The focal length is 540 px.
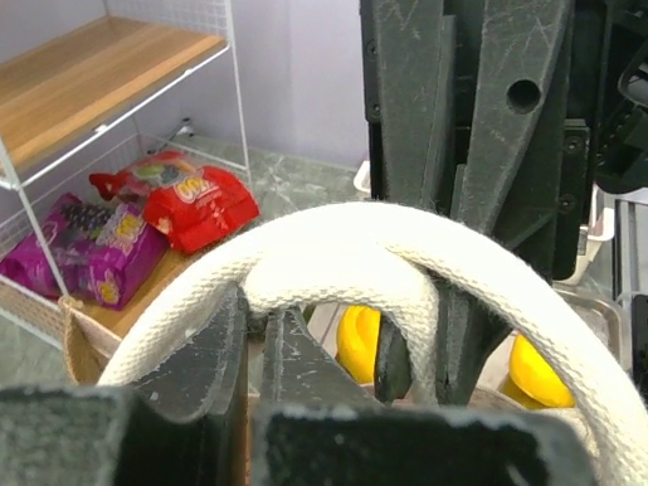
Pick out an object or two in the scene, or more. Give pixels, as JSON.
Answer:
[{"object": "rope handle", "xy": [410, 243]}]

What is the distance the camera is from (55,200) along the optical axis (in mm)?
672

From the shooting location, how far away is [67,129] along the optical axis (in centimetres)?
45.7

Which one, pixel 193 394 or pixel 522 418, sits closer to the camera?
pixel 522 418

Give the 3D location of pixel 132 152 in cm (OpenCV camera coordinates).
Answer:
(-29.3, -13.7, 80.9)

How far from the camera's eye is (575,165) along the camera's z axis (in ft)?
0.543

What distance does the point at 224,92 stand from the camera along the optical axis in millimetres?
913

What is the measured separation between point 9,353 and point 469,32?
0.609 meters

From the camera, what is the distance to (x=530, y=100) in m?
0.139

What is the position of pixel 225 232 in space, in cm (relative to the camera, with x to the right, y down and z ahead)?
(-12.5, -1.4, 68.1)

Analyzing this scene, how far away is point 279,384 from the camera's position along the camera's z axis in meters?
0.083

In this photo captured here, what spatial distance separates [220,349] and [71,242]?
0.562m

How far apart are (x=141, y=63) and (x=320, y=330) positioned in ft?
1.137

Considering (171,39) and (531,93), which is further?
(171,39)

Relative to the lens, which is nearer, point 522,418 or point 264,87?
point 522,418

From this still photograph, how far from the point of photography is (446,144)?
14.4 centimetres

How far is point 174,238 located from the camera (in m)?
0.638

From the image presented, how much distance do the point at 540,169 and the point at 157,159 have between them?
0.622 meters
